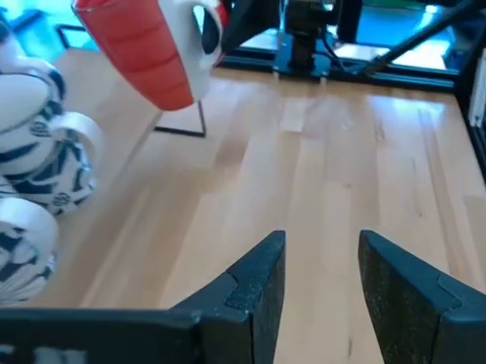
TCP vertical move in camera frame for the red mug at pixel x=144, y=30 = up
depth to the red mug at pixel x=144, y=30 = 259 mm
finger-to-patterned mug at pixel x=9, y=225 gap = 214 mm
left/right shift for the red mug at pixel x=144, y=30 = 127 mm left
